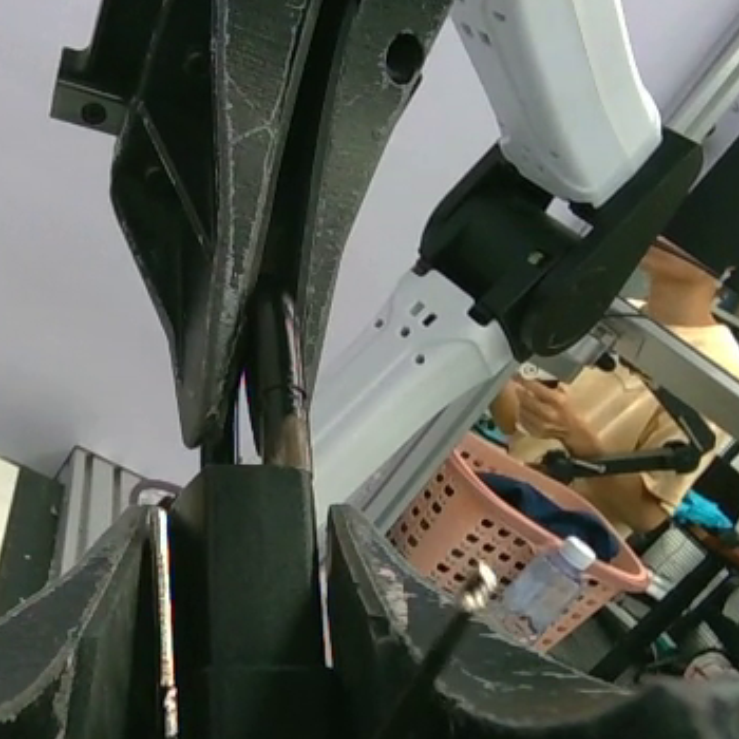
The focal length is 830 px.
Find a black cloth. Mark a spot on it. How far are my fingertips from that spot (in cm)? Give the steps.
Where the fingertips would meet: pixel (242, 519), depth: about 14.9 cm
Black cloth: pixel (577, 524), depth: about 86.7 cm
Forward = object depth - fingertip depth = 86.7 - 14.9 = 71.8 cm
Right of the fingertips: about 34.2 cm
Down from the fingertips: about 9.9 cm
Straight-line distance = sqrt(forward^2 + right^2 + down^2) = sqrt(71.8^2 + 34.2^2 + 9.9^2) = 80.1 cm
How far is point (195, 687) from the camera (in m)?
0.09
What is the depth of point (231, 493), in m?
0.12
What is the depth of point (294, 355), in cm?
14.7
